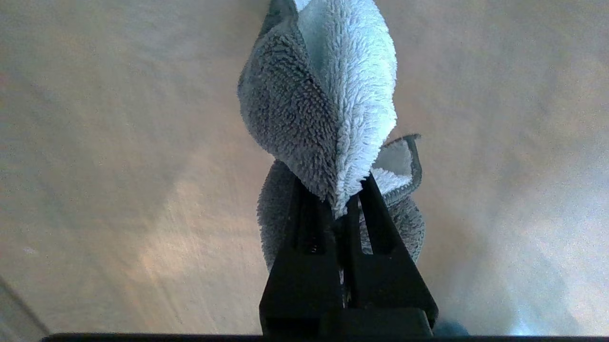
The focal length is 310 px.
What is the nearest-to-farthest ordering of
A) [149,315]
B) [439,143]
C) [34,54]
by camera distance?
[34,54] → [439,143] → [149,315]

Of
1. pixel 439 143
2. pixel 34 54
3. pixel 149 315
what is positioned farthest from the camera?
pixel 149 315

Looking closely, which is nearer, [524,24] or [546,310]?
[524,24]

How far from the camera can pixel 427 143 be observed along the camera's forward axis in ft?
1.067

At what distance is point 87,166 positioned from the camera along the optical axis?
0.311 metres

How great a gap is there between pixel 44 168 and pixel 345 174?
345 mm

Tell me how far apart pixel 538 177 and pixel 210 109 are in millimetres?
375

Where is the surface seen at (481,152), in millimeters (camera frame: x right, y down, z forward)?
(193, -25, 336)

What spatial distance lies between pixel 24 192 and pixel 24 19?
178 mm

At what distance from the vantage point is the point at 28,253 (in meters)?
0.369

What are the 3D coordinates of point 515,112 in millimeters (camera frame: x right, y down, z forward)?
(215, -64, 312)

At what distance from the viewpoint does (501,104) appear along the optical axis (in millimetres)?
306

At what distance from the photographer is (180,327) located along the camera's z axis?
0.474 m

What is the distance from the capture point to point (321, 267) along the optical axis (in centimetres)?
8.0

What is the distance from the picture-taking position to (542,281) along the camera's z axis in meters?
0.468

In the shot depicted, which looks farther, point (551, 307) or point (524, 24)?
point (551, 307)

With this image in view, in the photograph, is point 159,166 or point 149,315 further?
point 149,315

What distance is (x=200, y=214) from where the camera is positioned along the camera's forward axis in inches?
14.02

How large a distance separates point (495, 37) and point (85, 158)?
40.3 cm

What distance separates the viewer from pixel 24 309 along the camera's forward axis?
0.418 m

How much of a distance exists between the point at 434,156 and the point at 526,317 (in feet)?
1.303

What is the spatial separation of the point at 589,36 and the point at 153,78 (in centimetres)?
39.1

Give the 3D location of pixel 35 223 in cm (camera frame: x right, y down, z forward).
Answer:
(-30.2, 5.4, 34.4)
